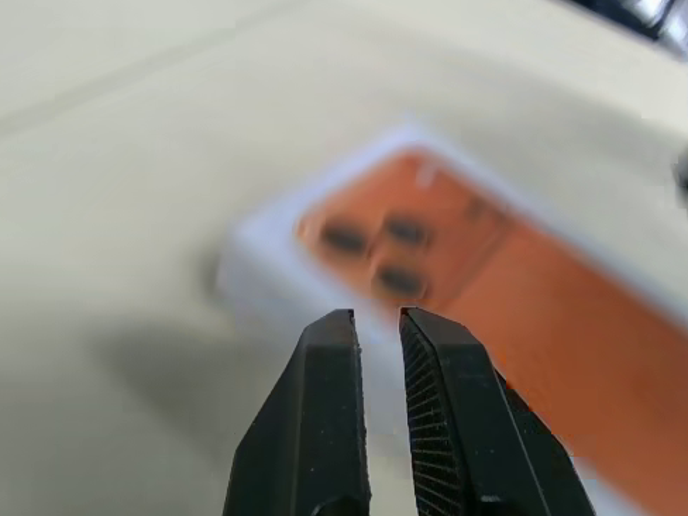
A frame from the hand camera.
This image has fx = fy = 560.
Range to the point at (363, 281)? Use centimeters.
14.4 cm
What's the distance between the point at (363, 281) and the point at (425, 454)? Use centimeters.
7.4 cm
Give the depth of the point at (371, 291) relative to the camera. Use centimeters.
14.2 cm
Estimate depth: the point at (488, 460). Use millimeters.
61 mm
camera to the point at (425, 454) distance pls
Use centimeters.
7.3 cm
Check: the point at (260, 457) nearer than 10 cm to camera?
yes
